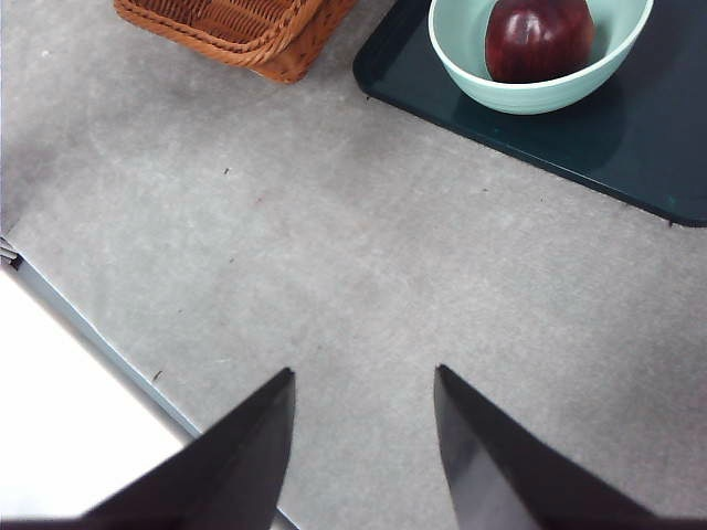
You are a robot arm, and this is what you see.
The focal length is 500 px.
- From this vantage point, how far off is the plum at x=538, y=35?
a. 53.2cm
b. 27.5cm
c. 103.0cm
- b
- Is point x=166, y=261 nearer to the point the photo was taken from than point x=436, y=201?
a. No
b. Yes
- a
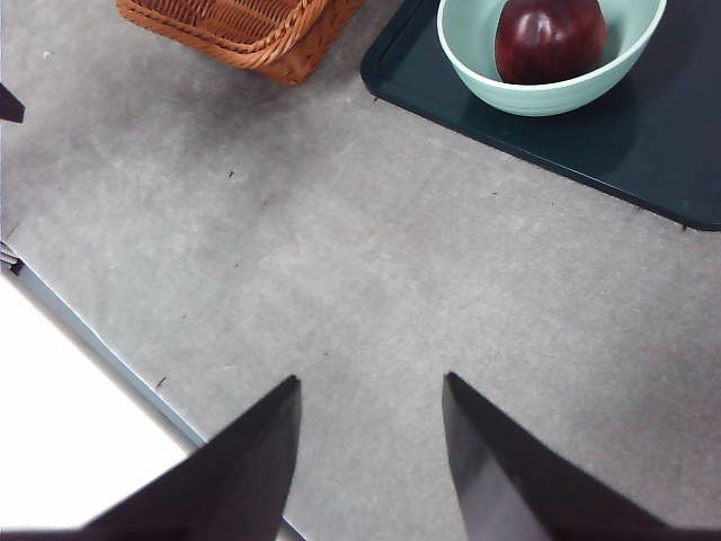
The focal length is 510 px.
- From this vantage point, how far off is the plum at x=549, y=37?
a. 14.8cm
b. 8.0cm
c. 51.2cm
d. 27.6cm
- d
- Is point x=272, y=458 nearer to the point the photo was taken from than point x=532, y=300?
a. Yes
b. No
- a
